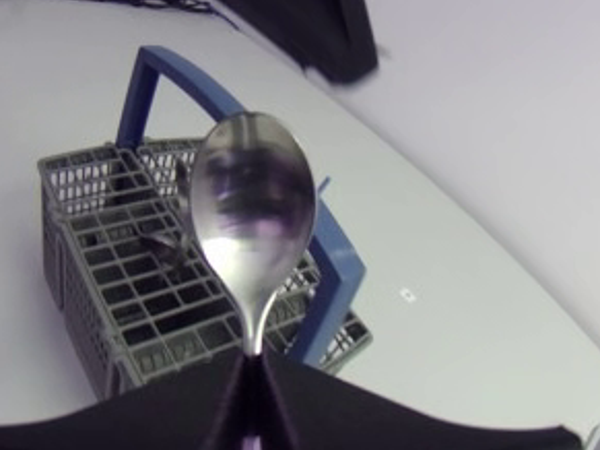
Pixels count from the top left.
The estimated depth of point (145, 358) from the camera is 21.2 centimetres.
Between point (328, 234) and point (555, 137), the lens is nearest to point (328, 234).
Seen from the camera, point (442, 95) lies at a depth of 72.3 centimetres.
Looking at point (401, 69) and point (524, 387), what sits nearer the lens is point (524, 387).
